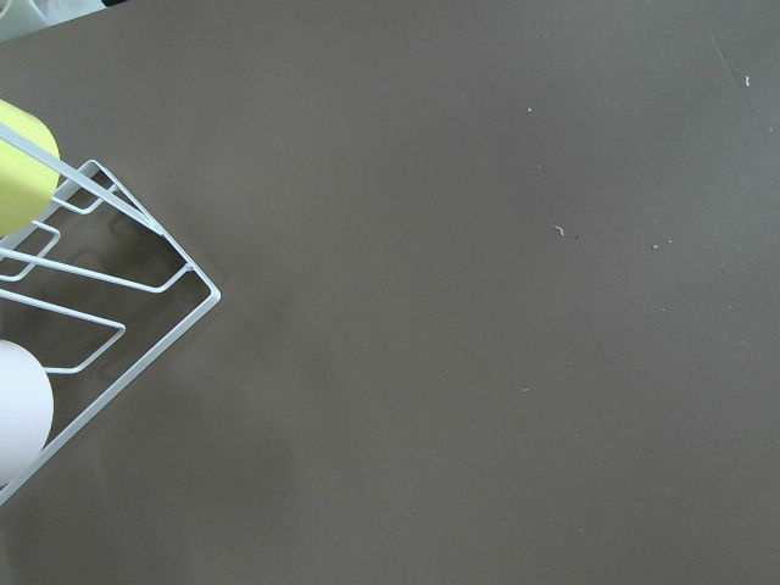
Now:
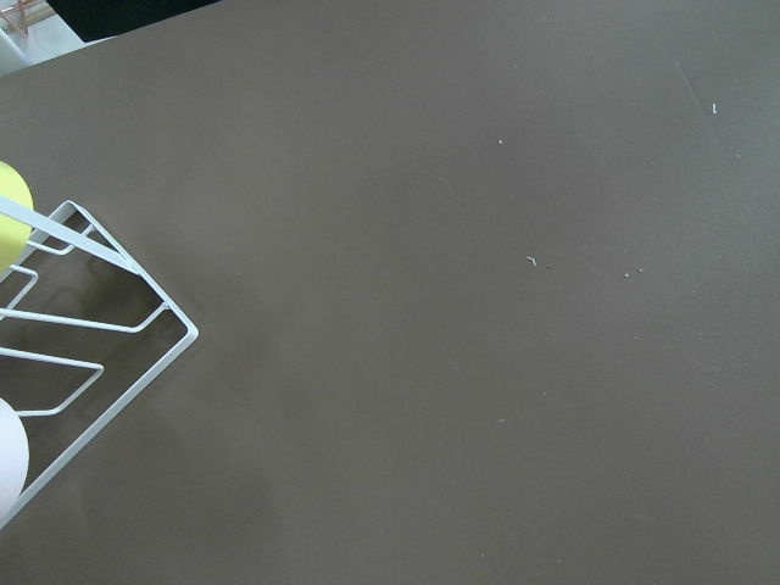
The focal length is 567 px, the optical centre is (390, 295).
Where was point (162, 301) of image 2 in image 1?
[185, 262]
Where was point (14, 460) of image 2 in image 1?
[39, 410]
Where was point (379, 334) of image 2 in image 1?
[403, 300]
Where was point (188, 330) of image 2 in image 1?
[210, 293]
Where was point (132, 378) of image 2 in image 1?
[153, 339]
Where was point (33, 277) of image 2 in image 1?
[56, 235]
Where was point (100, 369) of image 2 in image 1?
[122, 329]
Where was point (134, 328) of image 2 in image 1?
[157, 288]
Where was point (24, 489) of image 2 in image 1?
[46, 445]
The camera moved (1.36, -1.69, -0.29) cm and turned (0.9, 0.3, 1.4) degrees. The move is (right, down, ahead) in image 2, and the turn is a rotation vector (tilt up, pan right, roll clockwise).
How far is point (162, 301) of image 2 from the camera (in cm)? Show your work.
In image 1: (185, 262)
Lens distortion: small
Corrected for the turn = (185, 262) rotated by (-0.9, -0.3, -1.4) degrees = (181, 276)
Parallax in y = 276 - 301 = -25 px
Pixels from centre = 276 - 295 = -19 px
Depth = (focal length * move down - pixels from centre * move ahead) / parallax = (567 * (-1.69) - (-19) * (-0.29)) / (-25) = (-958.23 - 5.51) / (-25) = -963.74 / (-25) = 38.5 cm
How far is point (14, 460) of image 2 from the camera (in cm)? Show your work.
In image 1: (39, 410)
Lens distortion: small
Corrected for the turn = (39, 410) rotated by (-0.9, -0.3, -1.4) degrees = (37, 428)
Parallax in y = 428 - 460 = -32 px
Pixels from centre = 428 - 295 = 133 px
Depth = (focal length * move down - pixels from centre * move ahead) / parallax = (567 * (-1.69) - 133 * (-0.29)) / (-32) = (-958.23 - (-38.57)) / (-32) = -919.66 / (-32) = 28.7 cm
